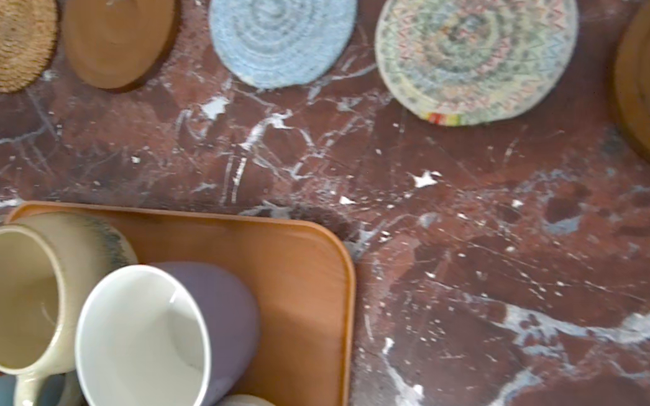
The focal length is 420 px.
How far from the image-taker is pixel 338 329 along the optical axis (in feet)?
0.902

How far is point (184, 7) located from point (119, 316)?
0.224 meters

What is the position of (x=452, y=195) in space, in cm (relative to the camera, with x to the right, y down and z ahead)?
(7.4, -0.3, 27.1)

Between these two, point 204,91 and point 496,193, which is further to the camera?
point 204,91

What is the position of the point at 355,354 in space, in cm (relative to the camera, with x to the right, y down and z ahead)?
(1.7, 9.3, 27.6)

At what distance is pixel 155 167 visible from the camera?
316 mm

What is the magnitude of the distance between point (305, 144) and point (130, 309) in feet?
0.502

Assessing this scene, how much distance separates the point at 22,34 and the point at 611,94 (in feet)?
1.458

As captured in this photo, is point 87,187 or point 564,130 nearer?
point 564,130

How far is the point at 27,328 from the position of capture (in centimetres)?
25.8

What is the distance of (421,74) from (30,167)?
0.333 m

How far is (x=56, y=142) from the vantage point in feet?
1.109

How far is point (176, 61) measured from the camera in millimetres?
318

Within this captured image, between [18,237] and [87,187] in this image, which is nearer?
[18,237]

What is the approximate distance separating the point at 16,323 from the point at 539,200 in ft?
1.111

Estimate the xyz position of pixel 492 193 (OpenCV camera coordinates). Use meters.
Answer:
(0.095, -0.004, 0.267)

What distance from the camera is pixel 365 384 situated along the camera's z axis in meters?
0.273

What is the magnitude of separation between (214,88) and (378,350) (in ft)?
0.682

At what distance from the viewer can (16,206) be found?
0.344m

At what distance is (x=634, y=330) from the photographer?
24.9 centimetres

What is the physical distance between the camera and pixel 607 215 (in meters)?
0.256
